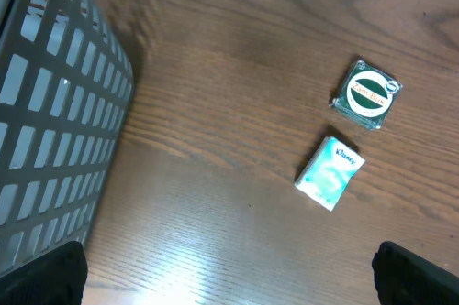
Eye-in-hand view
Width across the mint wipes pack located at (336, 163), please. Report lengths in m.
0.049
